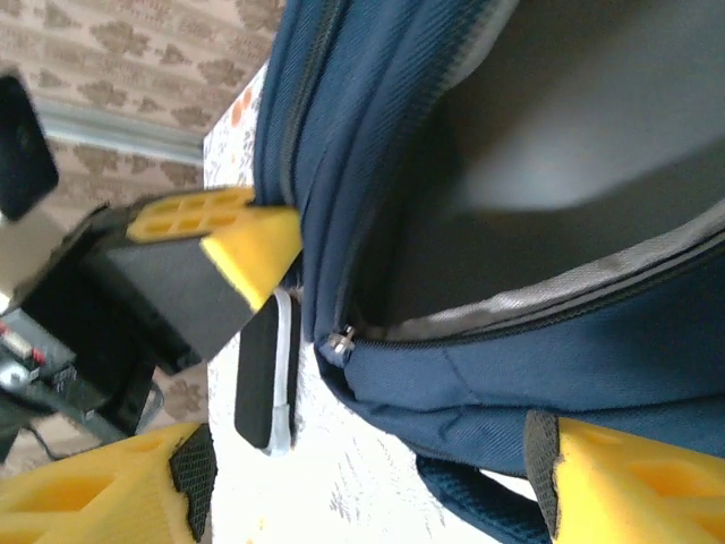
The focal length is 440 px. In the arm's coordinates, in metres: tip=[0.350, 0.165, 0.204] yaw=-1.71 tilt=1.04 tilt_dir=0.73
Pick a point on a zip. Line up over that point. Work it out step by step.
Zip: pixel (492, 333)
Spot straight below the gripper: (531, 409)
Offset right in the image ≈ -0.003 m
Offset up in the image ≈ 0.023 m
Image right, in the arm's axes = (cos(yaw), sin(yaw)) = (cos(-1.71), sin(-1.71)) = (-0.139, -0.990)
Image up, in the arm's axes = (-sin(yaw), cos(yaw)) = (0.990, -0.139)
Move = offset right × image right + offset up × image up = -0.003 × (-0.139, -0.990) + 0.023 × (0.990, -0.139) = (0.023, 0.000) m
Target = tip + move = (0.350, 0.165) + (0.023, 0.000) = (0.373, 0.165) m
Length of the move = √(0.023² + 0.000²) = 0.023 m
Lined up before moving (within 0.02 m)? 0.023 ≥ 0.02, so no
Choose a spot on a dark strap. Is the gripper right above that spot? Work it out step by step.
Dark strap: pixel (484, 503)
Spot straight below the gripper: (531, 409)
Offset right in the image ≈ -0.061 m
Offset up in the image ≈ -0.053 m
Image right, in the arm's axes = (cos(yaw), sin(yaw)) = (cos(-1.71), sin(-1.71)) = (-0.139, -0.990)
Image up, in the arm's axes = (-sin(yaw), cos(yaw)) = (0.990, -0.139)
Move = offset right × image right + offset up × image up = -0.061 × (-0.139, -0.990) + (-0.053) × (0.990, -0.139) = (-0.044, 0.068) m
Target = tip + move = (0.350, 0.165) + (-0.044, 0.068) = (0.306, 0.233) m
Length of the move = √((-0.044)² + 0.068²) = 0.081 m
Lined up (within 0.02 m)? 0.081 ≥ 0.02, so no
